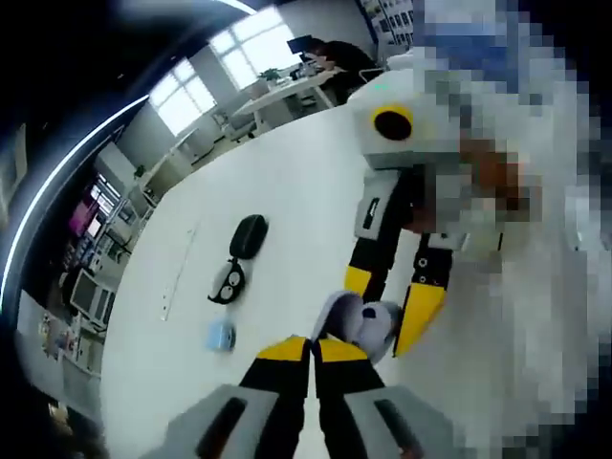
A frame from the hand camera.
(1) camera-to-pixel (331, 88) minus camera-to-pixel (441, 338)? No need to be exact.
Solution: Roughly 1578 mm.
(2) So is pixel (209, 122) further from the camera than 3000 mm, would you say? Yes or no?
Solution: Yes.
(3) Determine whether pixel (387, 180) is positioned farther from the camera than pixel (289, 275). Yes or no?
Solution: No.
(4) Quick one: depth of pixel (292, 310)? No need to be exact.
Solution: Roughly 257 mm.
